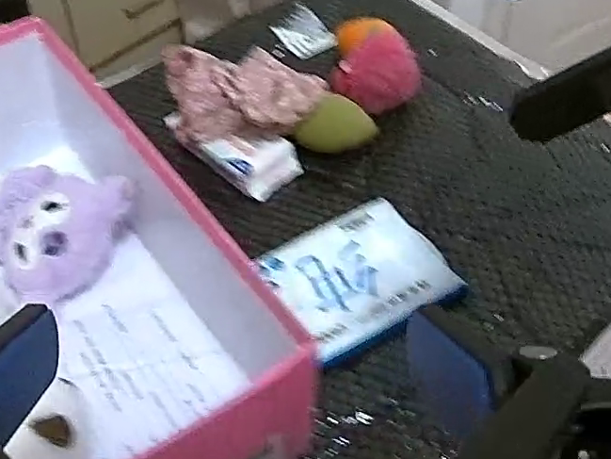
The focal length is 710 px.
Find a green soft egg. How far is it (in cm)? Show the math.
Location: (335, 122)
Edges: (317, 153), (358, 106)
Span in pixels = √((358 − 317)² + (153 − 106)²) = 62 px
True span ≈ 4.2 cm
Depth = focal length × true span / span in pixels = 710 × 4.2 / 62 = 48.1 cm
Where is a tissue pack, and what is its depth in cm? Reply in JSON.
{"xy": [255, 165], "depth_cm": 44.9}
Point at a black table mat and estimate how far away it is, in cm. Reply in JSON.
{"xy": [547, 212], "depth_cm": 42.2}
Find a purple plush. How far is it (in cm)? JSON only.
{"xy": [53, 226], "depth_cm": 38.4}
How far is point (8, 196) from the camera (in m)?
0.41
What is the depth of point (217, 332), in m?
0.36
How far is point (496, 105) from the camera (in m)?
0.50
